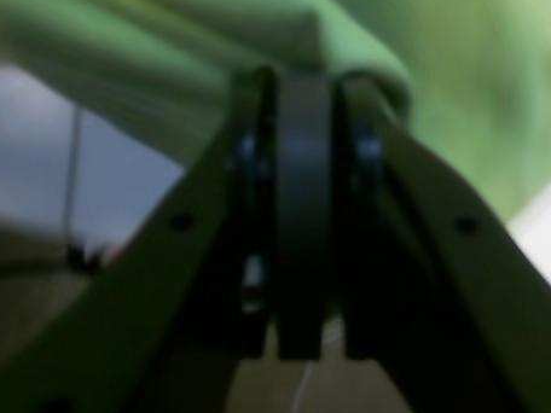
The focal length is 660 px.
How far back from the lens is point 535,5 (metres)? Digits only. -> 0.137
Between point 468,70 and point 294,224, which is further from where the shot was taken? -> point 468,70
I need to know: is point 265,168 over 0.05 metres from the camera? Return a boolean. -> True
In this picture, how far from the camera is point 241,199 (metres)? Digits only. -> 0.092
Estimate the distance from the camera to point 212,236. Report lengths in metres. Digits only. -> 0.083
